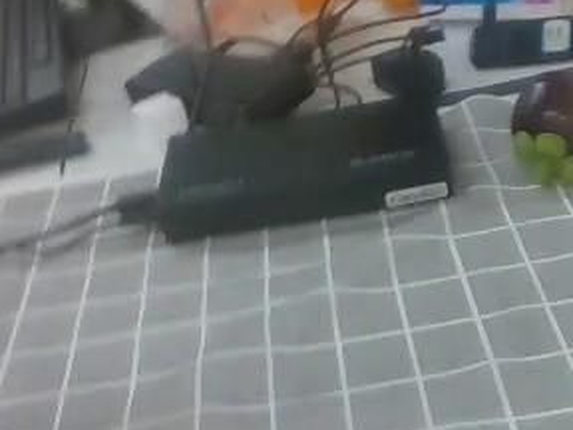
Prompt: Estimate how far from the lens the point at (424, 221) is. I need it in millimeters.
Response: 774 millimeters or so.

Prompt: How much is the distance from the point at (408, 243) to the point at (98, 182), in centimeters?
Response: roughly 26.3 centimeters

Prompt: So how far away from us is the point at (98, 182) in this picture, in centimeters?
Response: Roughly 89.9 centimeters from the viewpoint.

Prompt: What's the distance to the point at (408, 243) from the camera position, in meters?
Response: Roughly 0.751 meters from the viewpoint.

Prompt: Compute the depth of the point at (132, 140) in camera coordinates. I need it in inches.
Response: 37.8 inches, roughly.

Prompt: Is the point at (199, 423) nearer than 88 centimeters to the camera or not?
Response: Yep

